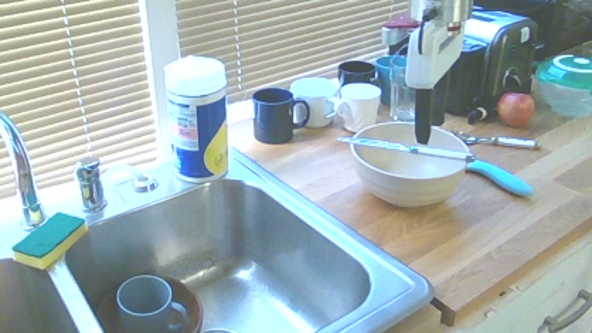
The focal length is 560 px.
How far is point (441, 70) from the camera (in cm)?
77.9
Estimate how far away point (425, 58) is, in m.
0.732
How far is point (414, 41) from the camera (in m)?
0.738
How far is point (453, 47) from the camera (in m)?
0.835
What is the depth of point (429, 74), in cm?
73.4
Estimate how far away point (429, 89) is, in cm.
77.4
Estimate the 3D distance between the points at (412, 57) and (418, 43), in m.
0.023
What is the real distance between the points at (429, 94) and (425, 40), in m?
0.088
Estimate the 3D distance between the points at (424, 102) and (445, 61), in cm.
6.7
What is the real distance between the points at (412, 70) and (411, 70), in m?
0.002
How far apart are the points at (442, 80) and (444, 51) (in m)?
0.095
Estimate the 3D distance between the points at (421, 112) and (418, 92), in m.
0.031
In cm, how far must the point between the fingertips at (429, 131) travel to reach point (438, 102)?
5.2
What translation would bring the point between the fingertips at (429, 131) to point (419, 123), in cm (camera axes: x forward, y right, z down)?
-4.8, -3.2, -1.3
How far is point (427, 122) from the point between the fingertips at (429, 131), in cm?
6.2
